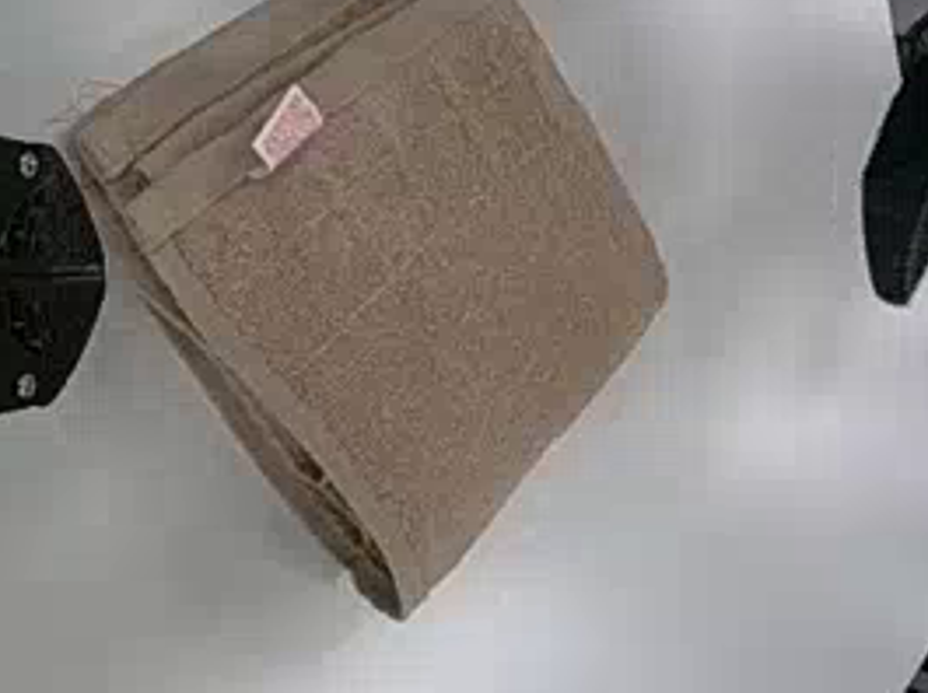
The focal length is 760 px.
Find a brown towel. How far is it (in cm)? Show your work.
Location: (404, 285)
Opposite edges: (241, 18), (534, 458)
Apparent size = √((534 - 241)² + (458 - 18)²) = 529 px
Actual size ≈ 20.0 cm
Distance = focal length × actual size / apparent size = 760 × 20.0 / 529 = 28.7 cm
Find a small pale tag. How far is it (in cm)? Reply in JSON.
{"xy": [299, 120], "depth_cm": 24.4}
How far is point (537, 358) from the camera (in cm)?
30.4
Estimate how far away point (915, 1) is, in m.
3.089
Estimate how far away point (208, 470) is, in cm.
25.3
